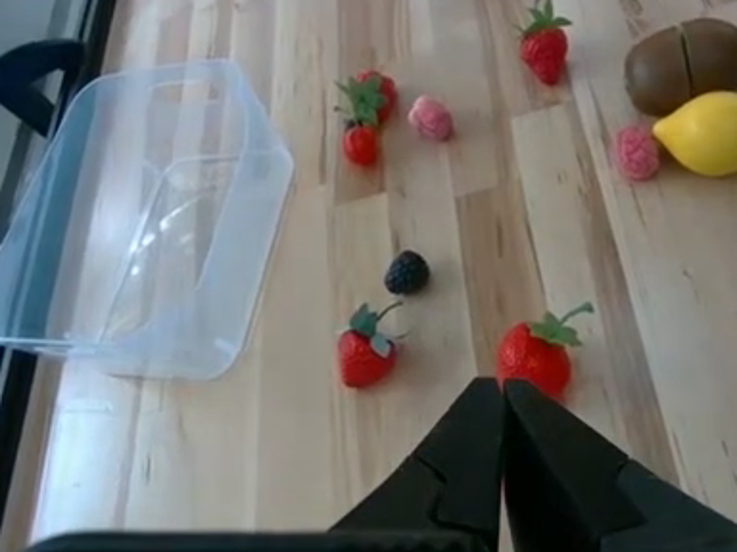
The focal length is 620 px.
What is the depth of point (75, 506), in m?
0.366
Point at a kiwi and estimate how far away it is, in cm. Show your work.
Location: (686, 64)
Edge pixels: (672, 28), (696, 95)
Apparent span = sqrt((696 - 672)^2 + (95 - 28)^2) = 71 px
Physical span: about 3.8 cm
Distance = focal length * physical span / apparent span = 620 * 3.8 / 71 = 33.2 cm
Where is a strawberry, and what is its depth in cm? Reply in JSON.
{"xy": [546, 41], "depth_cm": 38.1}
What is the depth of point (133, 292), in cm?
42.6
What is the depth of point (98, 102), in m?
0.503
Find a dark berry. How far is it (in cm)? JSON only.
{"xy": [407, 275], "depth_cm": 35.0}
